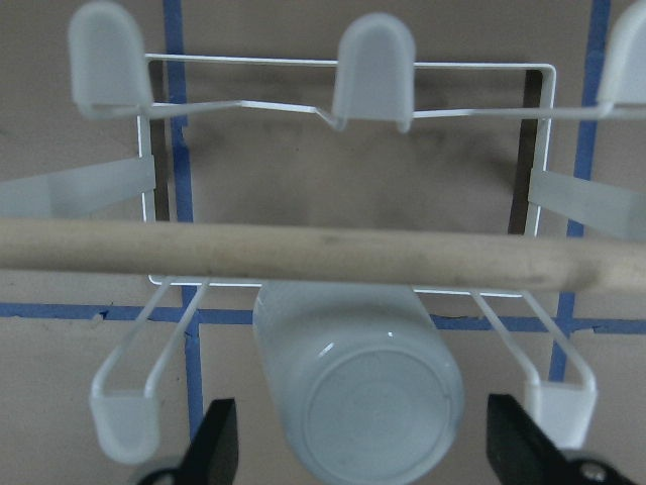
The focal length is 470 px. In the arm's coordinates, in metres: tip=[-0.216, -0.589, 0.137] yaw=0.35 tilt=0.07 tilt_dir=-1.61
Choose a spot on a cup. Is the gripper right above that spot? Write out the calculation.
Cup: pixel (357, 399)
Going straight down, the gripper lands at: (359, 411)
Error right in the picture ≈ -0.002 m
Error up in the picture ≈ 0.015 m
Picture right, in the arm's axes = (cos(yaw), sin(yaw)) = (cos(0.35), sin(0.35)) = (0.939, 0.343)
Picture up, in the arm's axes = (-sin(yaw), cos(yaw)) = (-0.343, 0.939)
Move = error right × picture right + error up × picture up = -0.002 × (0.939, 0.343) + 0.015 × (-0.343, 0.939) = (-0.007, 0.013) m
New position = tip + move = (-0.216, -0.589) + (-0.007, 0.013) = (-0.223, -0.576) m
Length of the move = √((-0.007)² + 0.013²) = 0.015 m
Lined up (within 0.02 m)? 0.015 < 0.02, so yes
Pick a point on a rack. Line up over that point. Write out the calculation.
Rack: pixel (374, 61)
Going straight down, the gripper lands at: (359, 411)
Error right in the picture ≈ 0.003 m
Error up in the picture ≈ 0.108 m
Picture right, in the arm's axes = (cos(yaw), sin(yaw)) = (cos(0.35), sin(0.35)) = (0.939, 0.343)
Picture up, in the arm's axes = (-sin(yaw), cos(yaw)) = (-0.343, 0.939)
Move = error right × picture right + error up × picture up = 0.003 × (0.939, 0.343) + 0.108 × (-0.343, 0.939) = (-0.034, 0.102) m
New position = tip + move = (-0.216, -0.589) + (-0.034, 0.102) = (-0.250, -0.487) m
Length of the move = √((-0.034)² + 0.102²) = 0.108 m
Lined up before the move (within 0.02 m)? 0.108 ≥ 0.02, so no
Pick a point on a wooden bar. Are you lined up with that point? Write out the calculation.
Wooden bar: pixel (302, 253)
Going straight down, the gripper lands at: (359, 411)
Error right in the picture ≈ -0.015 m
Error up in the picture ≈ 0.063 m
Picture right, in the arm's axes = (cos(yaw), sin(yaw)) = (cos(0.35), sin(0.35)) = (0.939, 0.343)
Picture up, in the arm's axes = (-sin(yaw), cos(yaw)) = (-0.343, 0.939)
Move = error right × picture right + error up × picture up = -0.015 × (0.939, 0.343) + 0.063 × (-0.343, 0.939) = (-0.036, 0.054) m
New position = tip + move = (-0.216, -0.589) + (-0.036, 0.054) = (-0.252, -0.535) m
Length of the move = √((-0.036)² + 0.054²) = 0.065 m
Lined up (within 0.02 m)? 0.065 ≥ 0.02, so no
